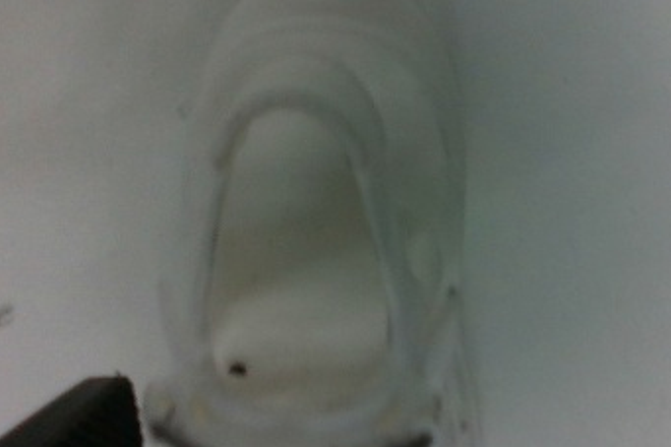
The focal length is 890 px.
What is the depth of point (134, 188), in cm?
16.1
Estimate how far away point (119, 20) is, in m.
0.154
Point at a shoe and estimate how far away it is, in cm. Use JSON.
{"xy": [311, 412], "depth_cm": 13.3}
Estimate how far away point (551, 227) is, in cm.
16.1
